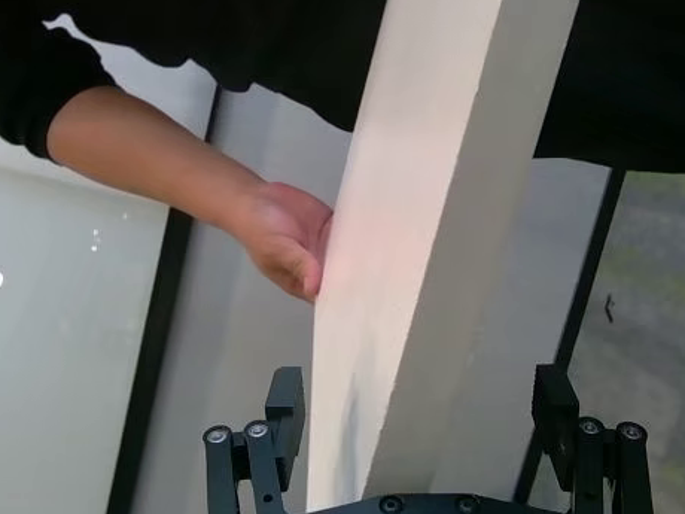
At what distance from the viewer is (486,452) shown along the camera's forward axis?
1.54m

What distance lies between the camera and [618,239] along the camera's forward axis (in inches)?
54.14

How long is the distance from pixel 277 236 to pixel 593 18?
17.34 inches

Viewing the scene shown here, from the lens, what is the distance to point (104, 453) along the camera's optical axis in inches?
55.20

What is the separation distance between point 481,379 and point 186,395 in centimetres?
72.8

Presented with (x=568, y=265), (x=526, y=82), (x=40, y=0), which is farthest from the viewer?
(x=568, y=265)

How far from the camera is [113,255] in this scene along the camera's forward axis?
1.32m

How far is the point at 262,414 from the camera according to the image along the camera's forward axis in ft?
4.70

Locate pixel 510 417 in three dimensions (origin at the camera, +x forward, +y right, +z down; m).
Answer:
(1.529, 0.442, 0.424)

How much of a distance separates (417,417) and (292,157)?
1222 mm

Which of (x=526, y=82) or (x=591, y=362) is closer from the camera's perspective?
(x=526, y=82)

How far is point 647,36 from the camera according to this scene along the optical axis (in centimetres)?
62.8

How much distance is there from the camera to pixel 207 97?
1.27 metres

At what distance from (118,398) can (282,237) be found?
107.7 cm

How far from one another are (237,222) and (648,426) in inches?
40.96

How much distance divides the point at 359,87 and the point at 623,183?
41.64 inches

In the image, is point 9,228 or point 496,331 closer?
point 9,228

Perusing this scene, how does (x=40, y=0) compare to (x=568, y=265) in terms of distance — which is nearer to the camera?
(x=40, y=0)

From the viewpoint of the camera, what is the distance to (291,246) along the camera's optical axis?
1.522 feet

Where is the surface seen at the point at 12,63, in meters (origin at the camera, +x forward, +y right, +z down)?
(0.536, -0.296, -0.174)

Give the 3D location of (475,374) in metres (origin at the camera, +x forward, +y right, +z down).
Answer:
(1.493, 0.343, 0.302)

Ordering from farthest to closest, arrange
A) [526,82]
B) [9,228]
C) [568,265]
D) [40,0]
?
[568,265] → [9,228] → [40,0] → [526,82]

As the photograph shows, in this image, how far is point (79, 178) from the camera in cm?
127.7
